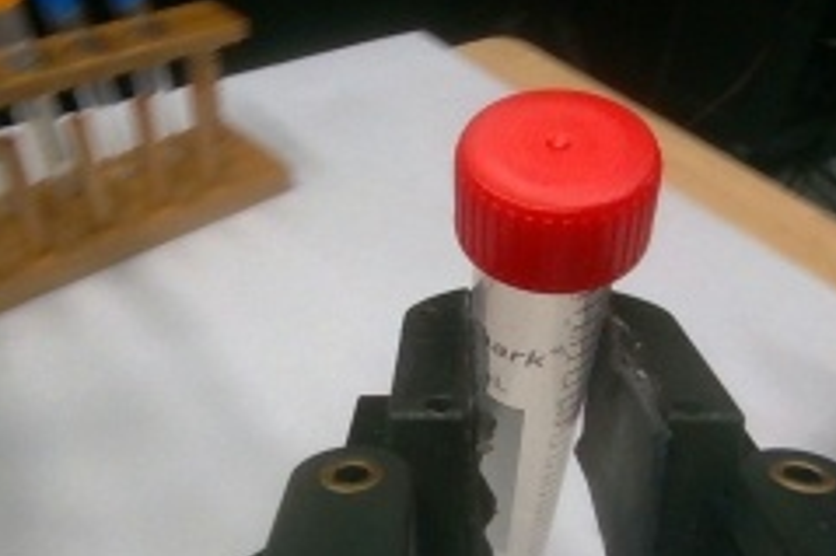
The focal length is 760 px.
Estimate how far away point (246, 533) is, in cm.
27.2
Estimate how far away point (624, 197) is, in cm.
6.0
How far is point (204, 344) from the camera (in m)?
0.338
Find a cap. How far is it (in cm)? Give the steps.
Location: (557, 152)
Endpoints: (557, 92), (557, 291)
Span in the image = 291 - 92 = 199 px
Actual span ~ 1.8 cm
Distance from the camera = focal length * actual span / span in the image = 760 * 1.8 / 199 = 6.9 cm
